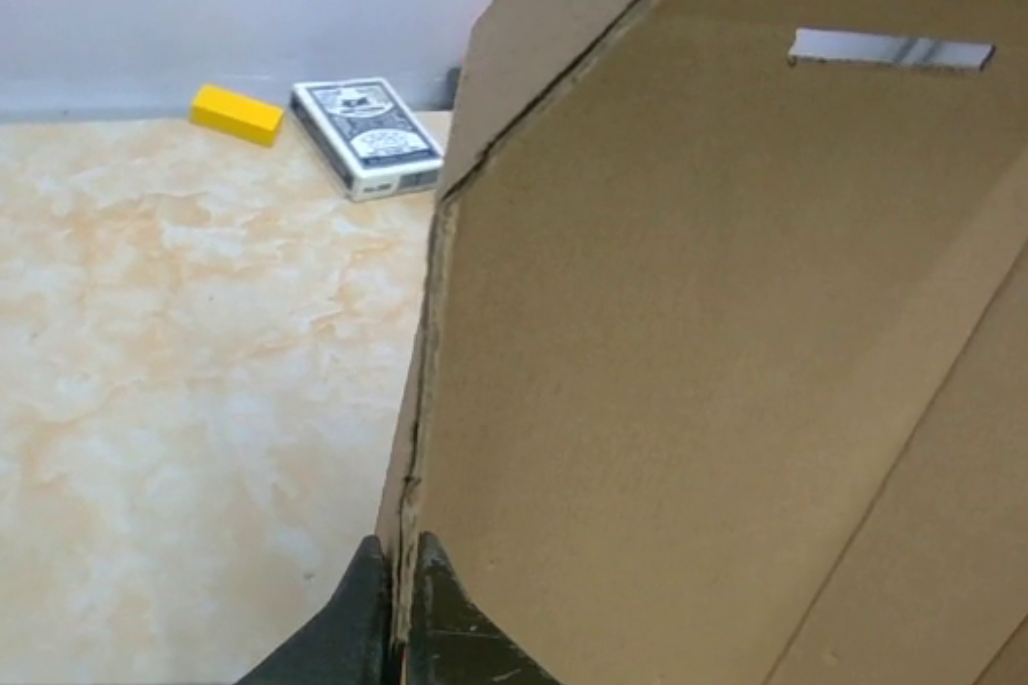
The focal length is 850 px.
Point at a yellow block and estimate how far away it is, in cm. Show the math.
Pixel: (227, 112)
Opposite edges: (193, 101), (277, 128)
Size in the image = √((277 - 193)² + (128 - 101)²) = 88 px
True size ≈ 5.1 cm
Distance from the camera = focal length · true size / size in the image = 850 · 5.1 / 88 = 49.3 cm
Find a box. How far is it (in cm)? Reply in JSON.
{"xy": [812, 375], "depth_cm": 20.2}
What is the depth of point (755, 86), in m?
0.17
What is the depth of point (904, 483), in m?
0.22
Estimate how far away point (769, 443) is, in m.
0.21
